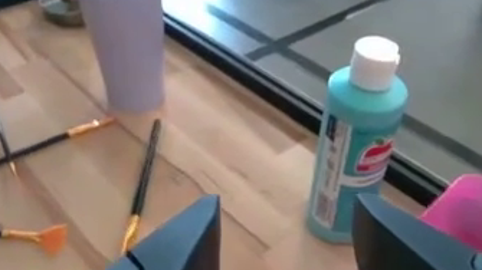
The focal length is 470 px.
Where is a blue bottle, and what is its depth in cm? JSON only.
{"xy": [367, 92], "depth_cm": 28.2}
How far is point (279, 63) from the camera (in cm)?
210.3
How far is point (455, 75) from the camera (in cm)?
209.1
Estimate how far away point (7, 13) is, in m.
0.63
